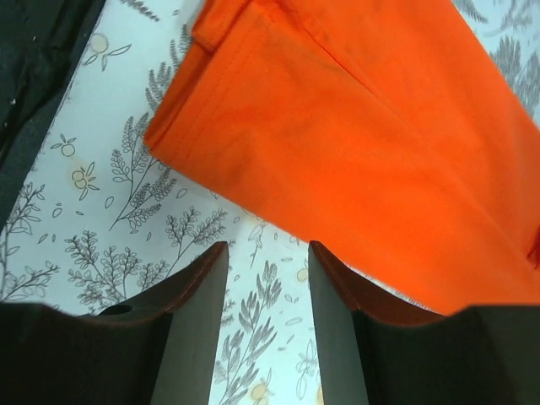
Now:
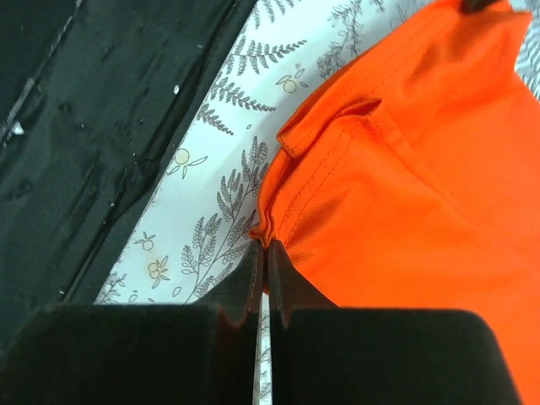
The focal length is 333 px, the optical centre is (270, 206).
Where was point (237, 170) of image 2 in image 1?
[167, 64]
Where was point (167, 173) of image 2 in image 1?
[82, 63]
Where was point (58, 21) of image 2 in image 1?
out of view
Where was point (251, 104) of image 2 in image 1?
out of view
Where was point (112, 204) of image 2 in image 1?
[14, 101]
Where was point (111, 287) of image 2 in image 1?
[27, 201]
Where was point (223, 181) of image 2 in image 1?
[151, 76]
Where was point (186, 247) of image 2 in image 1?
[115, 152]
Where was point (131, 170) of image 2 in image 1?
[33, 59]
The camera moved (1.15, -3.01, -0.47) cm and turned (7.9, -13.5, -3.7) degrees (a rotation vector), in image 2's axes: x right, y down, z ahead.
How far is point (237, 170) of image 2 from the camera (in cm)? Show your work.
In image 1: (167, 64)
Lens distortion: small
Corrected for the turn = (167, 64) rotated by (-7.9, 13.5, 3.7) degrees = (258, 117)
Shift in y = 117 - 170 = -53 px
Pixels from centre = 117 - 206 = -89 px
Depth = (focal length * move down - pixels from centre * move ahead) / shift = (333 * (-3.01) - (-89) * (-0.47)) / (-53) = (-1002.33 - 41.83) / (-53) = -1044.16 / (-53) = 19.7 cm
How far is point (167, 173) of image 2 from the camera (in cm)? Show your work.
In image 1: (82, 63)
Lens distortion: small
Corrected for the turn = (82, 63) rotated by (-7.9, 13.5, 3.7) degrees = (187, 117)
Shift in y = 117 - 173 = -56 px
Pixels from centre = 117 - 206 = -89 px
Depth = (focal length * move down - pixels from centre * move ahead) / shift = (333 * (-3.01) - (-89) * (-0.47)) / (-56) = (-1002.33 - 41.83) / (-56) = -1044.16 / (-56) = 18.6 cm
